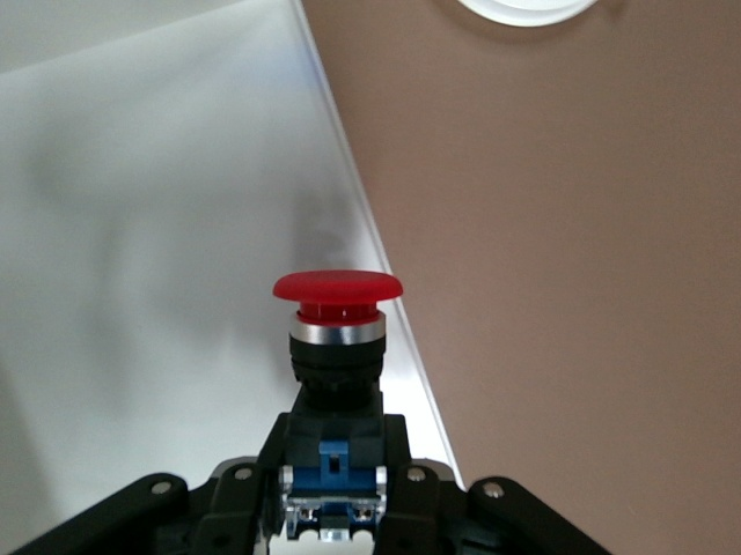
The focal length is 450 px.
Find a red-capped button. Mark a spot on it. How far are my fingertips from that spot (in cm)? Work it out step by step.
Where the fingertips would meet: at (343, 442), depth: about 16.4 cm
Red-capped button: at (336, 297), depth: about 13.0 cm
Forward = object depth - fingertip depth = 13.0 - 16.4 = -3.4 cm
Right of the fingertips: about 0.0 cm
Down from the fingertips: about -5.4 cm
Total distance = sqrt(forward^2 + right^2 + down^2) = sqrt((-3.4)^2 + 0.0^2 + (-5.4)^2) = 6.4 cm
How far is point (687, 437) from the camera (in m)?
0.36
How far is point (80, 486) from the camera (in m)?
0.21
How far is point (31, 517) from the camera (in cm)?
21.1
